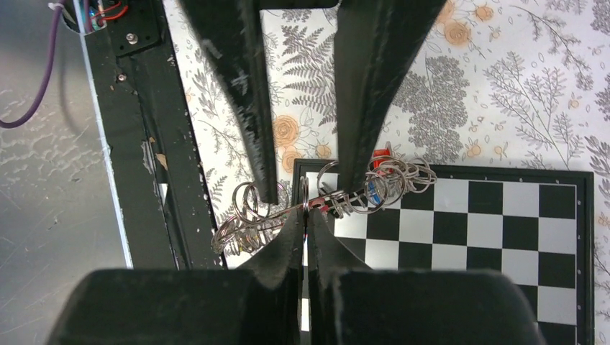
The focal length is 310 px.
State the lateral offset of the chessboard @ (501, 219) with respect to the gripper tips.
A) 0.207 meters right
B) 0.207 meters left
A
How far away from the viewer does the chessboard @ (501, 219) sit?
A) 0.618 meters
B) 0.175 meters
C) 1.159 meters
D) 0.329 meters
D
